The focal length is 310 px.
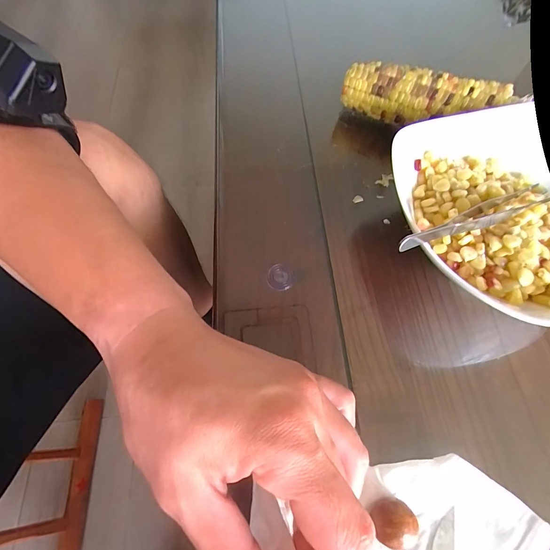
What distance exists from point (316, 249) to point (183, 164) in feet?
2.886

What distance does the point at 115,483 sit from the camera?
62.1cm

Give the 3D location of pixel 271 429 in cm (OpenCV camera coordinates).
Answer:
(-0.1, 5.7, 11.5)

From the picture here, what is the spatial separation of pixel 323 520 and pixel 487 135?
0.307 meters

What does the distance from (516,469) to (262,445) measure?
7.32 inches

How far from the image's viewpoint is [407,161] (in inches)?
9.58

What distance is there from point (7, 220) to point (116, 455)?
64.4 centimetres

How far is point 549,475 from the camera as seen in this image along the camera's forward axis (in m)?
0.195

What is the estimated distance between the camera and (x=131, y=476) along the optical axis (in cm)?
63.1

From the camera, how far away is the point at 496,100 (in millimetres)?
270

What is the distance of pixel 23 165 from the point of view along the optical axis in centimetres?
16.6

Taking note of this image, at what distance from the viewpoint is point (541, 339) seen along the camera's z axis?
0.234m

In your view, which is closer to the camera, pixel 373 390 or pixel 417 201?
pixel 373 390

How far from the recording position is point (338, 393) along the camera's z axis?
0.178 meters

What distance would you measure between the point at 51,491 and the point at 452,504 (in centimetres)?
76.4

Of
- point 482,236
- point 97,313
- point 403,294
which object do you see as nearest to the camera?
point 97,313

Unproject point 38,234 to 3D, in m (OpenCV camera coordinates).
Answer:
(-0.122, -0.021, 0.161)

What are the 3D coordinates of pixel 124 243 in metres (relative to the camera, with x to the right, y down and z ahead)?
(-0.082, -0.017, 0.172)

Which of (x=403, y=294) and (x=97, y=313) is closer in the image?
(x=97, y=313)

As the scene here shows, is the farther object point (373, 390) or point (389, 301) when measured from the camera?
point (389, 301)

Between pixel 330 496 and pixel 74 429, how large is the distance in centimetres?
73.4

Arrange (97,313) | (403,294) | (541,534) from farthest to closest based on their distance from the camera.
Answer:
(403,294) > (541,534) > (97,313)

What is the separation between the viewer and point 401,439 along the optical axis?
203mm
